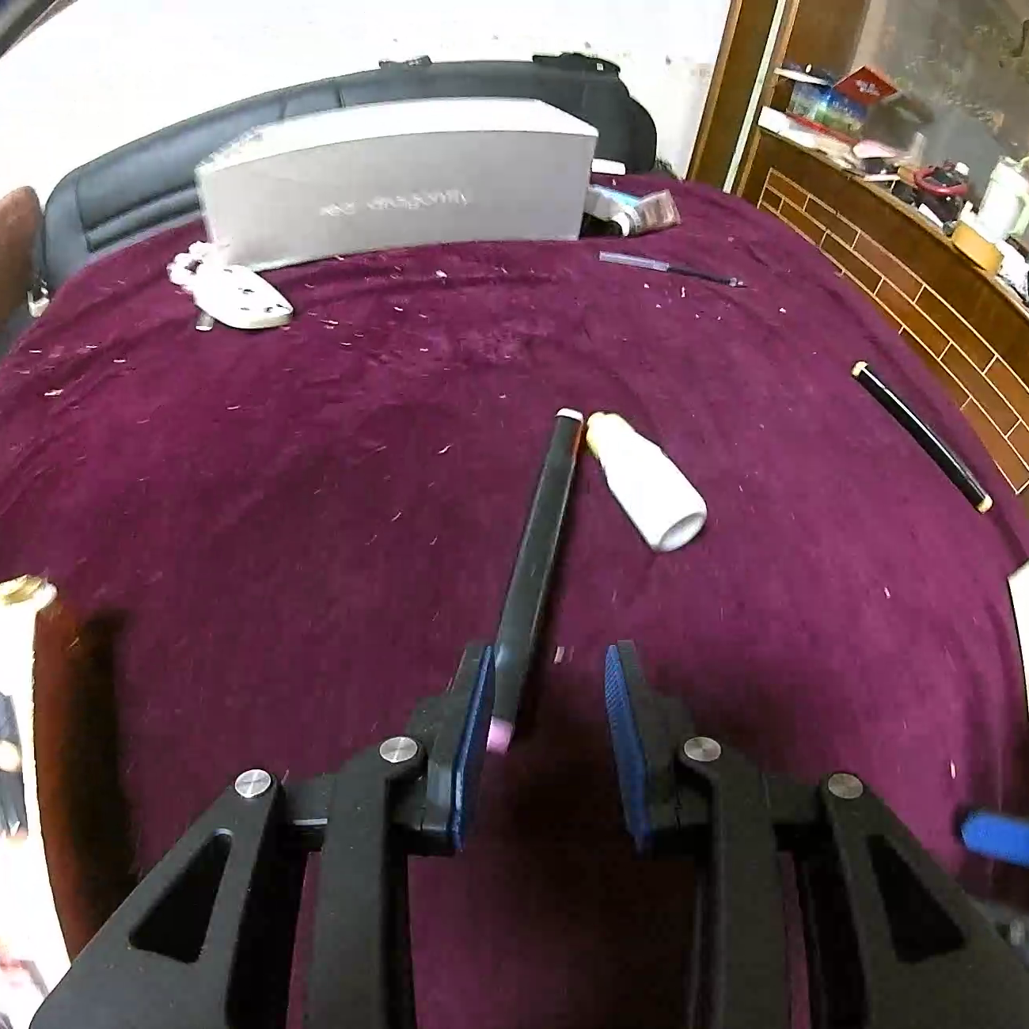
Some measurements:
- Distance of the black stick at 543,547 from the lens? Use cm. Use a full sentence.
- The distance from the camera to the black stick at 543,547 is 18.0 cm.
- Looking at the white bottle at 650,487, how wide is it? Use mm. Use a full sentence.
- A gripper closing on the white bottle at 650,487 needs an opening of about 29 mm.
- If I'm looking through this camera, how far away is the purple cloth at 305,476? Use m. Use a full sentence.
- Measured from the camera, the purple cloth at 305,476 is 0.198 m away.
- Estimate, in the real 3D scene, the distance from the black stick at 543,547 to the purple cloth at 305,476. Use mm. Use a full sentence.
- The Euclidean distance from the black stick at 543,547 to the purple cloth at 305,476 measures 112 mm.
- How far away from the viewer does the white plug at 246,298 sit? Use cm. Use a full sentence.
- In camera coordinates, the white plug at 246,298 has a depth of 24.1 cm.
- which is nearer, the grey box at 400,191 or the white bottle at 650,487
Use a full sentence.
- Between the grey box at 400,191 and the white bottle at 650,487, the one that comes first in depth is the white bottle.
